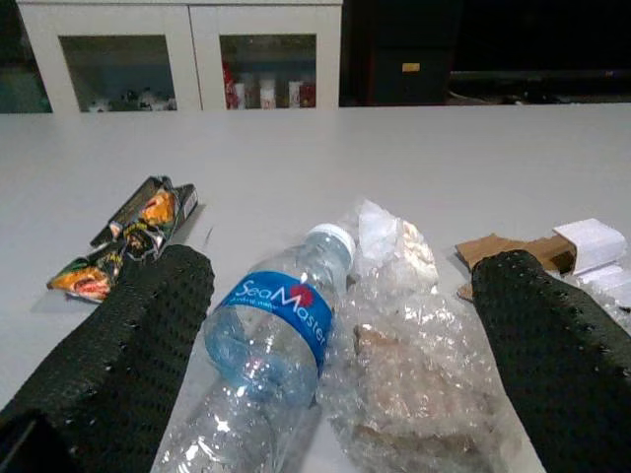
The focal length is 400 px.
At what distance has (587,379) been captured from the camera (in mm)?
63

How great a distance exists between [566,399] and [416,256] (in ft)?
0.521

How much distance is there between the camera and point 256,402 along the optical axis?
135 millimetres

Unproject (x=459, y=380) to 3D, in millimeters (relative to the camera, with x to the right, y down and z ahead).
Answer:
(46, 47, 127)

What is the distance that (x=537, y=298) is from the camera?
0.255ft

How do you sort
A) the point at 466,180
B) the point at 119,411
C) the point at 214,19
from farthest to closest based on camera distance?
1. the point at 214,19
2. the point at 466,180
3. the point at 119,411

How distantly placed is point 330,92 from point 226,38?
0.295m

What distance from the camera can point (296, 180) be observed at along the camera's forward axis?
384mm

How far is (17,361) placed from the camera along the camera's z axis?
184 millimetres

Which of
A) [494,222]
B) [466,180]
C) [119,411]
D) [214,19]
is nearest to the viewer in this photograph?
[119,411]

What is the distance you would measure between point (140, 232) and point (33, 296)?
6.6 cm

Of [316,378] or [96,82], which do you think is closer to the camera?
[316,378]

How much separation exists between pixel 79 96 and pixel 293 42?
1.825 feet

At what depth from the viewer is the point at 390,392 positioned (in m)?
0.130

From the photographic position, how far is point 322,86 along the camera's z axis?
41.91 inches

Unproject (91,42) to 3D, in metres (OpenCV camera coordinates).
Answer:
(-0.537, -0.454, 0.948)

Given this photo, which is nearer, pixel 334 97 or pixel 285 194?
pixel 285 194

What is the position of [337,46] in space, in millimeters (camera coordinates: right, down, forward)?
(54, -474, 1013)

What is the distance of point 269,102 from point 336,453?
1089 mm

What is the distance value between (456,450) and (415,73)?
1145 millimetres

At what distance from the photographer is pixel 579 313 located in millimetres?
70

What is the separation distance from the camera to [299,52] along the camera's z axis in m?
1.035

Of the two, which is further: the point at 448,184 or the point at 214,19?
the point at 214,19
